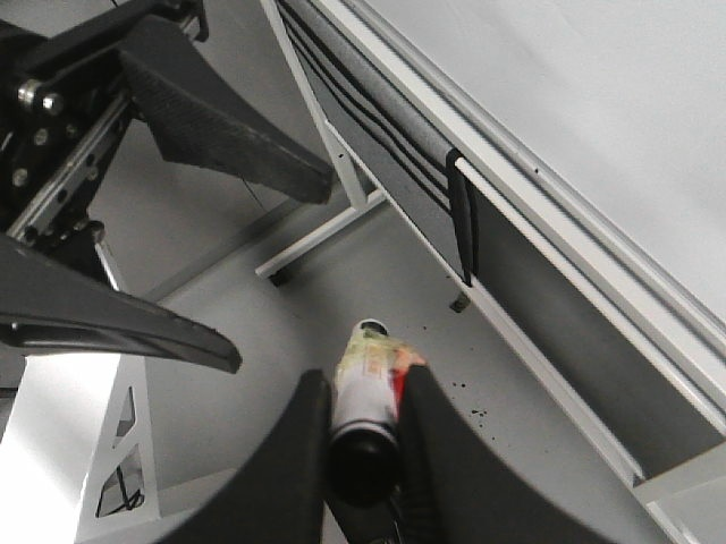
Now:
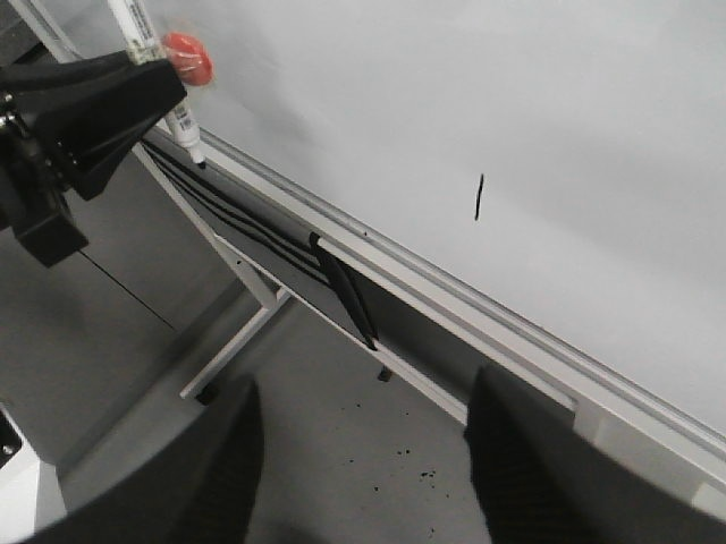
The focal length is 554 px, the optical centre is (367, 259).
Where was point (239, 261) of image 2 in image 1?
[342, 154]
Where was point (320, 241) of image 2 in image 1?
[459, 161]
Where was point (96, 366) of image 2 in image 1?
[184, 224]
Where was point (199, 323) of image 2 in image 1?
[286, 206]
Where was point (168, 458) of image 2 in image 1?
on the gripper
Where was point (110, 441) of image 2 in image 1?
[183, 295]
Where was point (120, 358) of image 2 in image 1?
[207, 222]
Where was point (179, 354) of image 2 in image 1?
[261, 231]
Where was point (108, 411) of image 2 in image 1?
[186, 268]
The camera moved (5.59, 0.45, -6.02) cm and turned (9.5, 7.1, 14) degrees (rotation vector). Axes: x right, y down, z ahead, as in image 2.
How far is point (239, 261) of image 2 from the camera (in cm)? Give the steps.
In image 1: (342, 154)
Lens distortion: small
With the camera's turn undone = (342, 154) rotated by (-9.5, -7.1, -14) degrees = (260, 263)
Disparity in x = 260 − 239 = 21 px
Pixels from centre = 260 − 367 = -107 px
Depth = (focal length × move right − pixels from centre × move ahead) ÷ disparity = (554 × 5.59 − (-107) × (-6.02)) ÷ 21 = (3096.86 − 644.14) ÷ 21 = 2452.72 ÷ 21 = 116.8 cm
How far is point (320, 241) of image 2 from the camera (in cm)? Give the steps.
In image 1: (459, 161)
Lens distortion: small
With the camera's turn undone = (459, 161) rotated by (-9.5, -7.1, -14) degrees = (374, 243)
Disparity in x = 374 − 320 = 54 px
Pixels from centre = 374 − 367 = 7 px
Depth = (focal length × move right − pixels from centre × move ahead) ÷ disparity = (554 × 5.59 − 7 × (-6.02)) ÷ 54 = (3096.86 − (-42.14)) ÷ 54 = 3139 ÷ 54 = 58.1 cm
